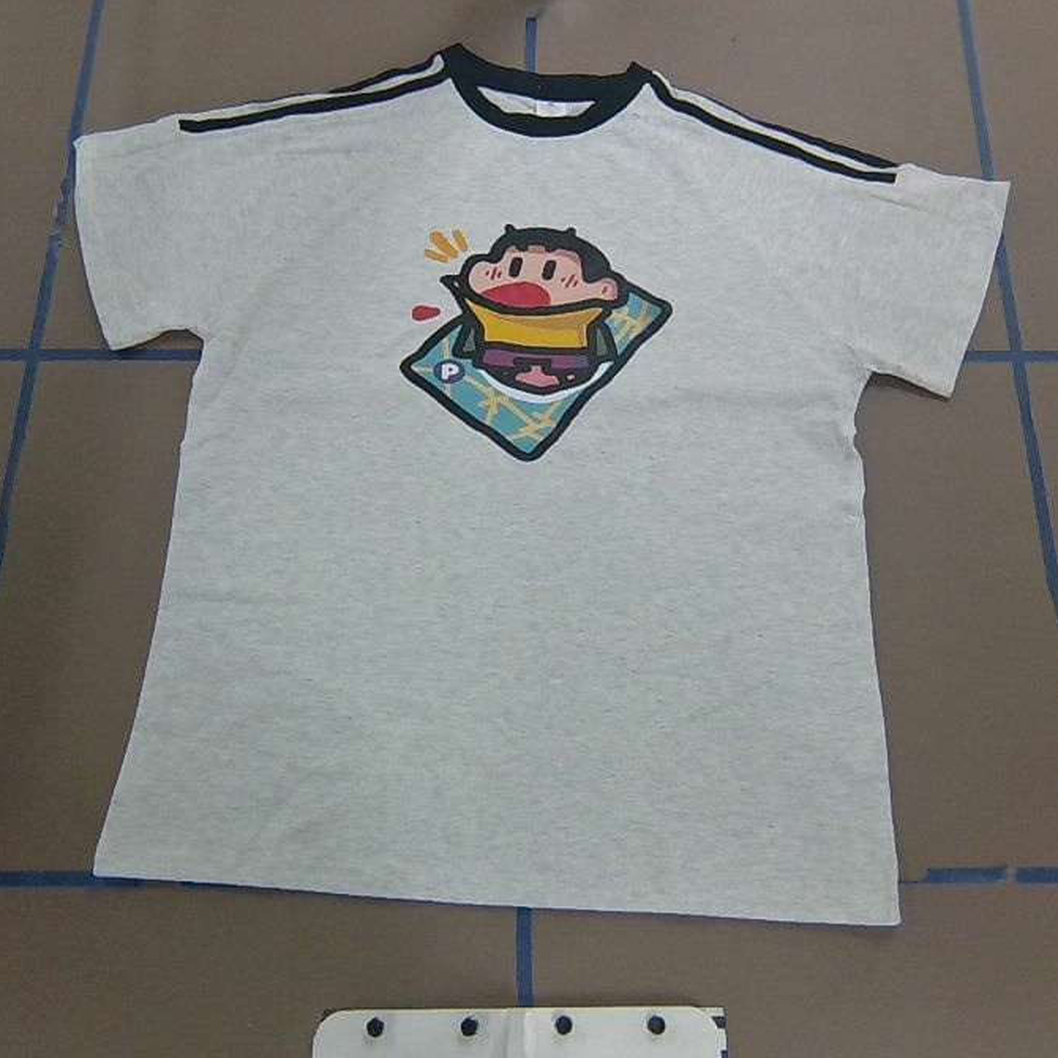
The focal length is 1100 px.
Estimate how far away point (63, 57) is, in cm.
99.8
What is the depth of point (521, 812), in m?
0.770
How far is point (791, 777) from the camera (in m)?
0.783
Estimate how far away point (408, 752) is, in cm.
78.6
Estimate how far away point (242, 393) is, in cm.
88.1
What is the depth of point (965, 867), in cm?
76.4
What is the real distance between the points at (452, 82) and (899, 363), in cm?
46.1
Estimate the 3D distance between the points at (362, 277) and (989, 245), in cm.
53.0
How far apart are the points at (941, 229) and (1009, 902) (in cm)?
53.6
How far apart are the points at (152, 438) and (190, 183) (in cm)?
23.7
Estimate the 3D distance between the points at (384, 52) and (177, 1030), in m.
0.813
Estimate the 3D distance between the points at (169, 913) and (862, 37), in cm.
93.2
